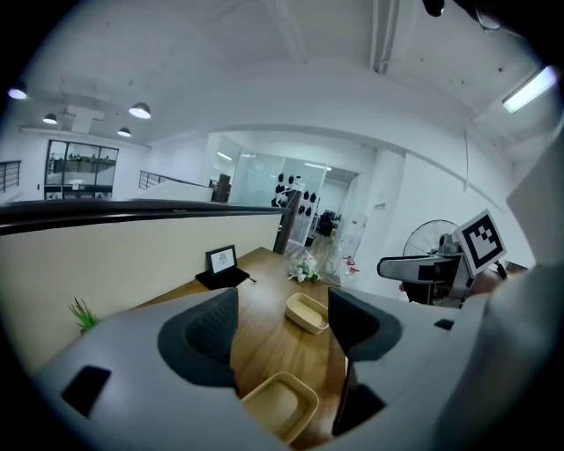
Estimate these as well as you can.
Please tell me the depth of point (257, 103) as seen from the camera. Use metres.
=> About 1.702m.
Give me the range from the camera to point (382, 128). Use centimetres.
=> I'd say 118.1cm.
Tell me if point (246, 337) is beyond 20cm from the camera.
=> Yes
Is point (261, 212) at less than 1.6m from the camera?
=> Yes
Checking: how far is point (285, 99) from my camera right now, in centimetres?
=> That's 155.0cm.
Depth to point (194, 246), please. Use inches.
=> Roughly 16.8in.
